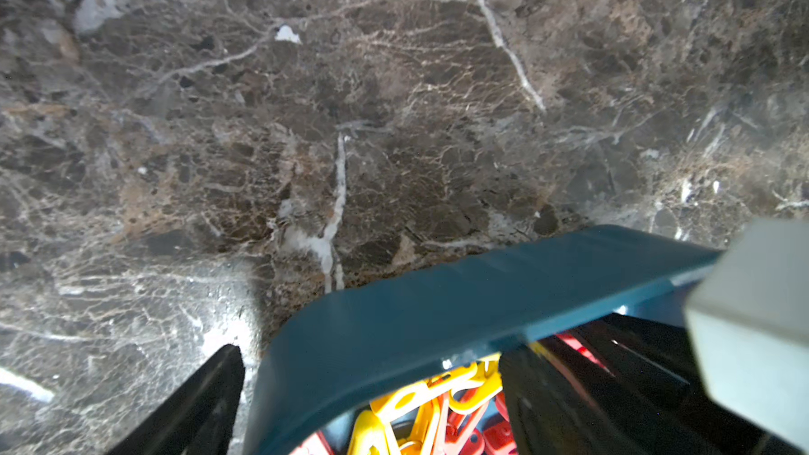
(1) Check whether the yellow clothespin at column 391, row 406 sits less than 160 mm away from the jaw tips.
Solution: yes
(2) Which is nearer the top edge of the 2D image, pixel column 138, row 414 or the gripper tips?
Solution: The gripper tips are nearer the top of the 2D image than pixel column 138, row 414.
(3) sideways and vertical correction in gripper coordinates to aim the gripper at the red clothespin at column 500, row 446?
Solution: Shift 7.6 cm right and 11.6 cm down.
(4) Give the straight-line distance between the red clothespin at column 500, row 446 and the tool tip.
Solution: 14.1 cm, roughly.
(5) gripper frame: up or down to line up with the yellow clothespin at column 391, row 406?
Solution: The gripper should go down.
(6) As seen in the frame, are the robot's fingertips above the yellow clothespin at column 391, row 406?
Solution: Yes.
